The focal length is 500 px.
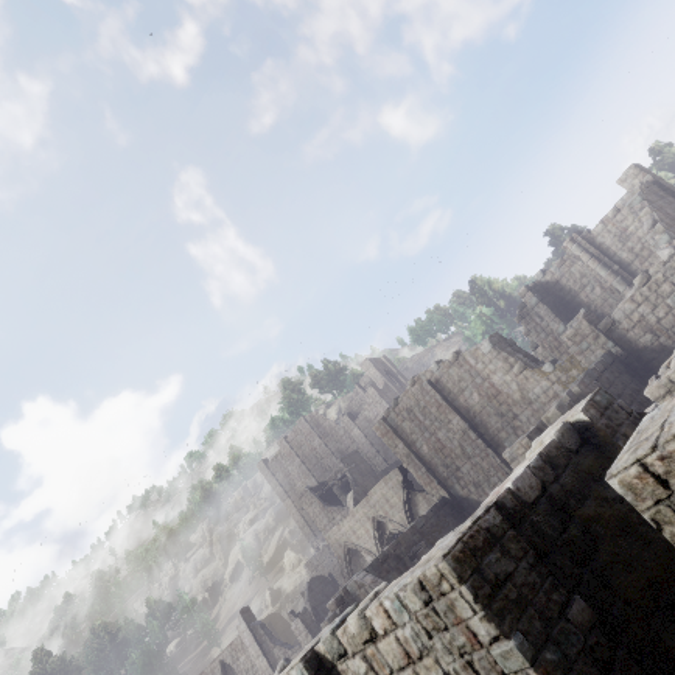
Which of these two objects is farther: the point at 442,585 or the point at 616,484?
the point at 442,585

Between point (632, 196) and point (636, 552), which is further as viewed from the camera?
point (632, 196)

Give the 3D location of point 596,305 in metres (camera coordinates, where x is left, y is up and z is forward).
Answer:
(-16.30, 2.21, 33.17)

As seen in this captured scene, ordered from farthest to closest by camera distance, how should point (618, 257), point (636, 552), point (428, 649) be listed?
1. point (618, 257)
2. point (636, 552)
3. point (428, 649)

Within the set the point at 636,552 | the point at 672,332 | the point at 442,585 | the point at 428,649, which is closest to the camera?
the point at 442,585

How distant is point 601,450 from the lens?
9820 mm

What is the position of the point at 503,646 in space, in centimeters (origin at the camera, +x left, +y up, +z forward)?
(-187, -351, 639)

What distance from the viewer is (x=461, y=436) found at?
30874 millimetres

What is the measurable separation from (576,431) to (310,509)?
47.7 m

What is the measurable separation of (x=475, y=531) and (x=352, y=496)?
1439 inches

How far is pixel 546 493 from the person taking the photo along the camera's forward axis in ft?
27.9

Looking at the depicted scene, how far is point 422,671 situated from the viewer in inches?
319

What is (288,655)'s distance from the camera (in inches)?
1715

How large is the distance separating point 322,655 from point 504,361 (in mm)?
20847

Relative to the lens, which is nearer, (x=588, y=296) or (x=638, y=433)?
(x=638, y=433)

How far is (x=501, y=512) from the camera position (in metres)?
7.87

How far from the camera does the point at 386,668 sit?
8700 mm

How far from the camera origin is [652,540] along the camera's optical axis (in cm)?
874

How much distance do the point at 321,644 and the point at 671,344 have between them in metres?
20.1

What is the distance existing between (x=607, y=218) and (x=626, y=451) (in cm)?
3052

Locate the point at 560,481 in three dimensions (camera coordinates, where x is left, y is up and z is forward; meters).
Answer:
(-3.60, -2.29, 8.83)

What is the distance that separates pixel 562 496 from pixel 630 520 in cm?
122

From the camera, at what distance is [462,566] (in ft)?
21.9
